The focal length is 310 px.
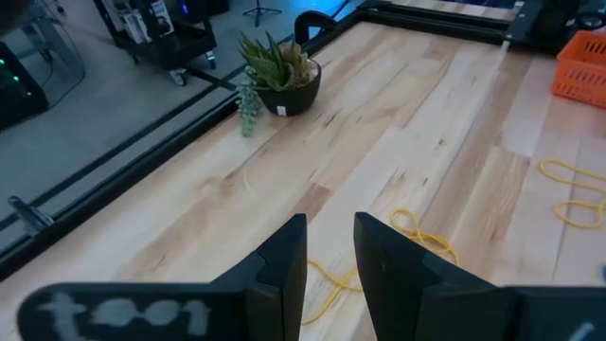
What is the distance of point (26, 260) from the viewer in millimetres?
327

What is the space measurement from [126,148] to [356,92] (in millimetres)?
1753

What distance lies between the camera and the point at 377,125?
0.44 meters

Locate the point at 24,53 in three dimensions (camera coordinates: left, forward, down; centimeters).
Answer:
(225.1, 243.9, -96.3)

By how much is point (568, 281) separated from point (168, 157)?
0.47 meters

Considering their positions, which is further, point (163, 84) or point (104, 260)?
point (163, 84)

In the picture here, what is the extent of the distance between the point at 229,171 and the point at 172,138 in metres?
0.11

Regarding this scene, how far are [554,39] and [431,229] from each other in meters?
0.47

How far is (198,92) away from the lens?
221.0cm

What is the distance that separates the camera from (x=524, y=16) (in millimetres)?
594

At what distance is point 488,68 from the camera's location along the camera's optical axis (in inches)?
20.74

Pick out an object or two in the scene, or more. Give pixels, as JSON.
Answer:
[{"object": "yellow band", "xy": [416, 232]}]

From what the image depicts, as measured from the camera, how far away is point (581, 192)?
0.33m

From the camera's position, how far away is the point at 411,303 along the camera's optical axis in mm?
64

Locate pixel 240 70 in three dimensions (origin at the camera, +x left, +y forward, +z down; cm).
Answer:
(50.4, 237.8, -80.0)

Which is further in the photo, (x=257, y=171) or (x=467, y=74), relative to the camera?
(x=467, y=74)

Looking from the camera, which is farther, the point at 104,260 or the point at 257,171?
the point at 257,171

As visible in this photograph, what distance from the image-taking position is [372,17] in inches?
27.45
